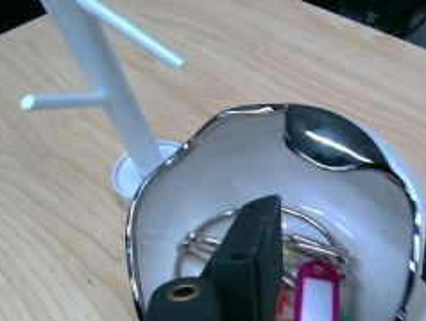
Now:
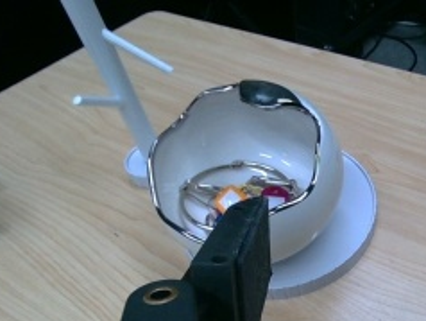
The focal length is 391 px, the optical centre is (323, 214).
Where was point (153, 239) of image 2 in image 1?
hidden
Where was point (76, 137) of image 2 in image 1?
[59, 120]
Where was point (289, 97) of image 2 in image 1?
[368, 152]
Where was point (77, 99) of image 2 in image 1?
[31, 98]
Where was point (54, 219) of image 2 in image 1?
[12, 243]
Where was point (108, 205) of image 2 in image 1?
[85, 231]
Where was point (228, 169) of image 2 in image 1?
hidden
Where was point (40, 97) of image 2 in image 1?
[23, 58]
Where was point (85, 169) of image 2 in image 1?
[63, 171]
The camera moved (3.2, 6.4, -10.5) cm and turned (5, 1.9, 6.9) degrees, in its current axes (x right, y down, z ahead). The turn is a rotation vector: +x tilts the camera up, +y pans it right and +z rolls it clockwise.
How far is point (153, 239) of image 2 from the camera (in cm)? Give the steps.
In image 1: hidden, so can't triangulate
Estimated depth ~ 33.5 cm
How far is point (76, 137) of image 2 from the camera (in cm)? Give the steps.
In image 1: (59, 120)
Lens distortion: small
Corrected for the turn = (59, 120) rotated by (-5, -1.9, -6.9) degrees = (36, 187)
Parallax in y = 187 - 137 = 50 px
Pixels from centre = 187 - 214 = -27 px
Depth = (focal length * move down - pixels from centre * move ahead) / parallax = (391 * 6.4 - (-27) * (-10.5)) / 50 = (2502.4 - 283.5) / 50 = 2218.9 / 50 = 44.4 cm
